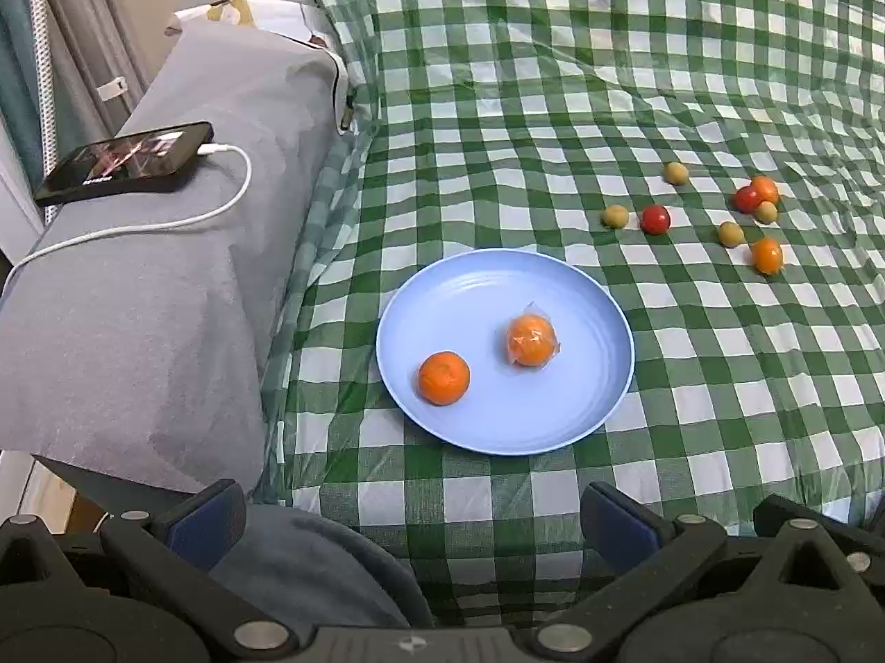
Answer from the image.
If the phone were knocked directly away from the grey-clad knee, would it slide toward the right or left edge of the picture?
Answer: left
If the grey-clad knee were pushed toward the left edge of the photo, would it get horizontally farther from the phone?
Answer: no
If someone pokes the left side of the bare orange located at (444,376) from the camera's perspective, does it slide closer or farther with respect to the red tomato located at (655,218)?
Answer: closer
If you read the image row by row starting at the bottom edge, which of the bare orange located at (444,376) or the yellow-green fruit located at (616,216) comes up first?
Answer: the bare orange
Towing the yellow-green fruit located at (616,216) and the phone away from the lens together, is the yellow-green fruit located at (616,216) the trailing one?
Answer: no
